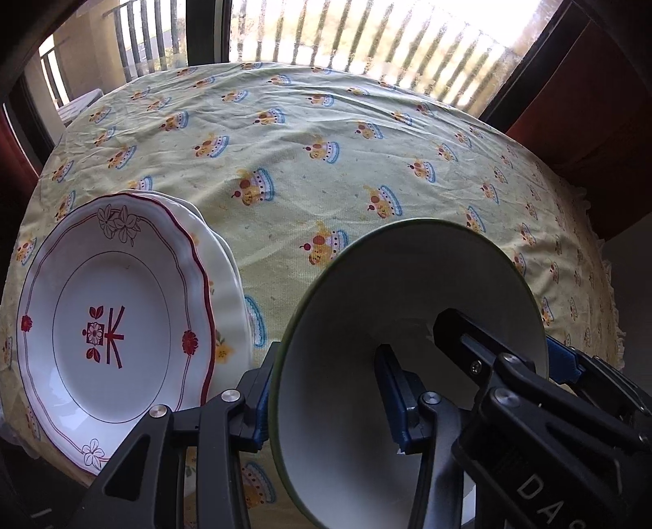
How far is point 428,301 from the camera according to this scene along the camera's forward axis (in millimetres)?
118

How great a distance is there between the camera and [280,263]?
179 millimetres

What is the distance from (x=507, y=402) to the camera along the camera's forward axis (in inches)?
1.52

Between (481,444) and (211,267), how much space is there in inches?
5.39

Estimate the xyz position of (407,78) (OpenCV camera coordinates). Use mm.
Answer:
(640, -1681, 1447)

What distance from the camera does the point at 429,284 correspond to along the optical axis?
0.374ft

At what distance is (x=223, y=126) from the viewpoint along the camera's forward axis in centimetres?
21.8

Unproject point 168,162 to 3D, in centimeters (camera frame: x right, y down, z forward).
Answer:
(-15.9, -12.1, 18.9)

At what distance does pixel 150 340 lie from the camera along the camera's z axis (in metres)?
0.119

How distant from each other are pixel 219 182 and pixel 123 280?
0.375ft

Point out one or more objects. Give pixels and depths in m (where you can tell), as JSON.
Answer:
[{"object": "cream plate", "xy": [228, 285], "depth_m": 0.125}, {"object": "worktop", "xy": [326, 162], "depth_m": 0.225}, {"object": "red-trimmed plate", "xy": [110, 326]}]

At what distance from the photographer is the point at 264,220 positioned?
18.9 centimetres

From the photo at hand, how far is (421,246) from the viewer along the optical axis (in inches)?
3.97

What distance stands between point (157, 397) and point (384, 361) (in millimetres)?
125

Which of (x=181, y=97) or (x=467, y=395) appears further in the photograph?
(x=181, y=97)

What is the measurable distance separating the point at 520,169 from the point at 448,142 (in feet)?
0.692

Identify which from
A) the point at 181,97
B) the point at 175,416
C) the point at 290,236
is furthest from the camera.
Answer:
the point at 181,97

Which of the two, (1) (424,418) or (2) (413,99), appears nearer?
(1) (424,418)
